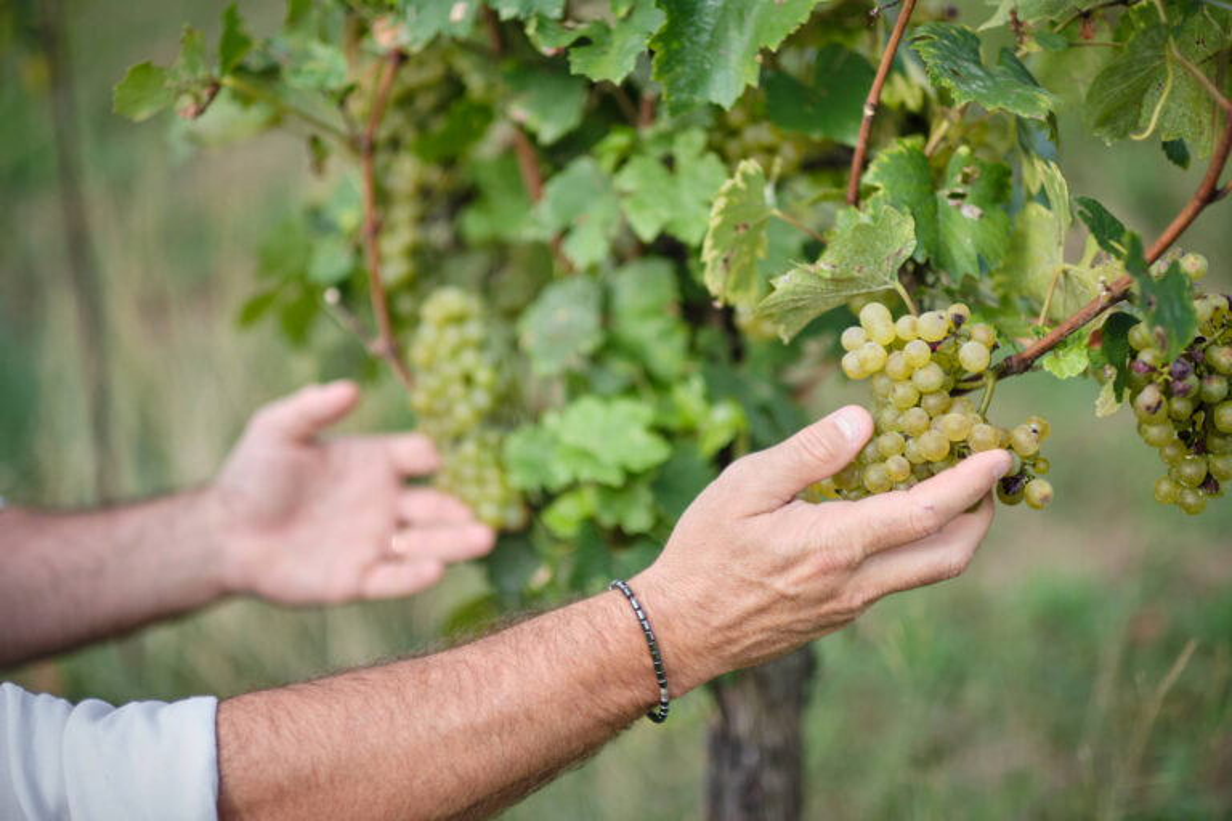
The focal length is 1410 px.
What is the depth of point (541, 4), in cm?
64.9
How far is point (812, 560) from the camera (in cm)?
59.0
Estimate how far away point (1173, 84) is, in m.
0.571
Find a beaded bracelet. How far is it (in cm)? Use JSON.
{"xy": [653, 651], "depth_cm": 63.3}
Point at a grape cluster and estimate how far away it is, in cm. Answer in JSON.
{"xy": [462, 406], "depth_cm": 82.3}
